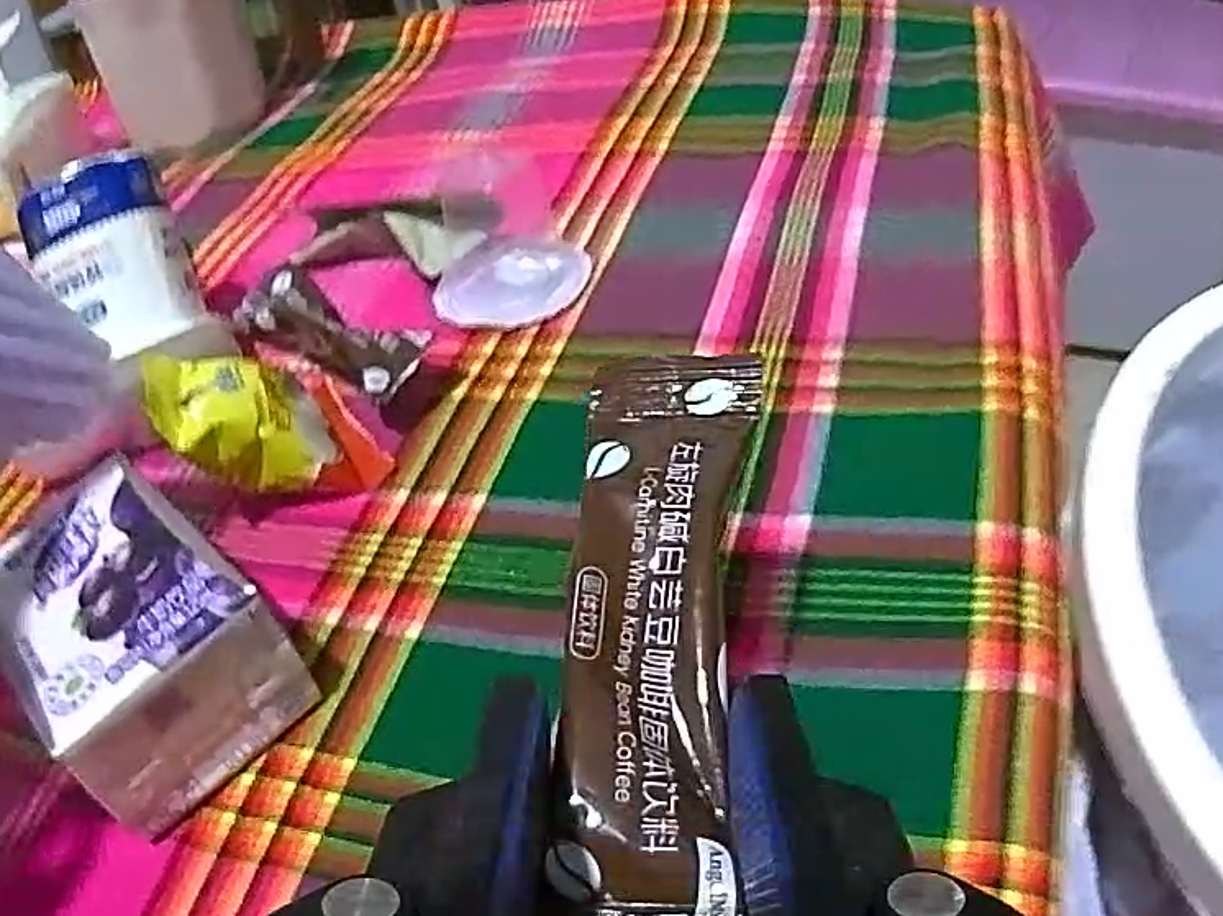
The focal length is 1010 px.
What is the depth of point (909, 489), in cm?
21.9
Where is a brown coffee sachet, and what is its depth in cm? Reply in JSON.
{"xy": [658, 638], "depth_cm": 12.8}
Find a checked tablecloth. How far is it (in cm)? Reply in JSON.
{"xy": [851, 507], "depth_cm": 21.8}
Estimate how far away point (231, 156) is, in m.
0.430
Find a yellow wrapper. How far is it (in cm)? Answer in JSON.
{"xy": [236, 417], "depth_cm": 22.8}
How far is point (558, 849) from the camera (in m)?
0.111
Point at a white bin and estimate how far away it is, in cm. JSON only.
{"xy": [1163, 408], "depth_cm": 22.4}
